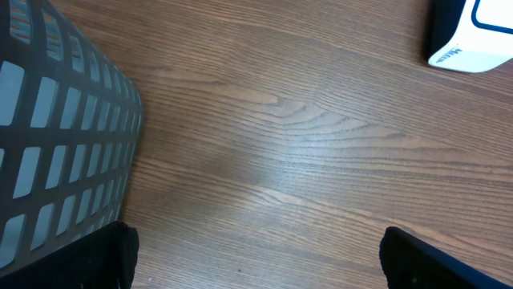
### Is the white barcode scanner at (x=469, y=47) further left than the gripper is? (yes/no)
no

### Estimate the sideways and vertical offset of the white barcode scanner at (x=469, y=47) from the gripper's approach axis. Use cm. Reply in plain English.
You'd move 25.5 cm right and 4.1 cm up.

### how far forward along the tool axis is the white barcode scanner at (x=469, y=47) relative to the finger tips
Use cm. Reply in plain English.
25.9 cm from the fingertips.

